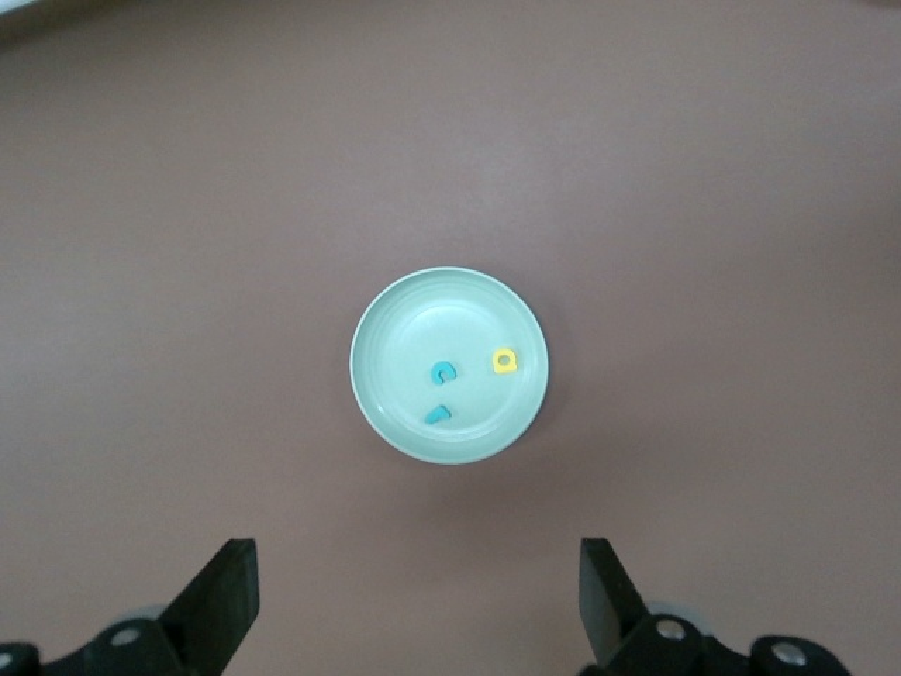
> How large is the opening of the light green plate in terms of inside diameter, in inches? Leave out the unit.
7.3
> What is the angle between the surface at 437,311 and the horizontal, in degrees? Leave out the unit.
3
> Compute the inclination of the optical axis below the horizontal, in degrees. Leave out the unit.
82
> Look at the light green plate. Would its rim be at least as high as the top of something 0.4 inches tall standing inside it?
Yes.
